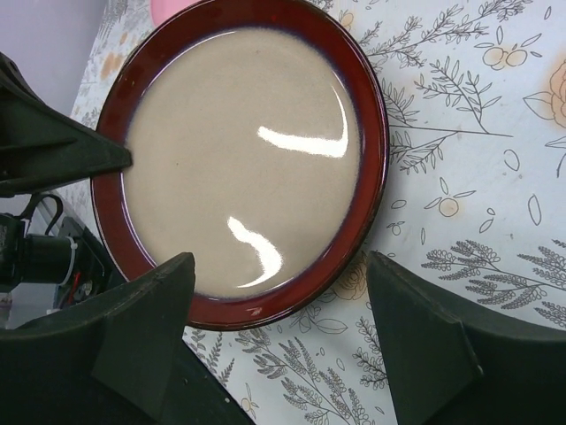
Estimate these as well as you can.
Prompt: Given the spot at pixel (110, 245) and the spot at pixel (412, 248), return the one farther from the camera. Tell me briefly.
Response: My answer is the spot at pixel (110, 245).

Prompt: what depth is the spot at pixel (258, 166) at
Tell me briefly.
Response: It's about 8.3 inches away.

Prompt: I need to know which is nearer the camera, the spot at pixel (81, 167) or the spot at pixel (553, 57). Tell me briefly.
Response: the spot at pixel (553, 57)

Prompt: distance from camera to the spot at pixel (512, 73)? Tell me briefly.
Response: It's about 6.3 inches away.

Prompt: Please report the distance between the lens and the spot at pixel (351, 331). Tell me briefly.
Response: It's 7.5 inches away.

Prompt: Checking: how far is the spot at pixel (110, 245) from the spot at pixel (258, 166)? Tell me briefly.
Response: 4.4 inches or so.

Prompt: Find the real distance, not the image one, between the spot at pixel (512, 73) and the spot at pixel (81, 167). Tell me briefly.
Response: 10.1 inches

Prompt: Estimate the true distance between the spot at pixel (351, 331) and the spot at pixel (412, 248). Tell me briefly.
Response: About 2.2 inches, straight-line.

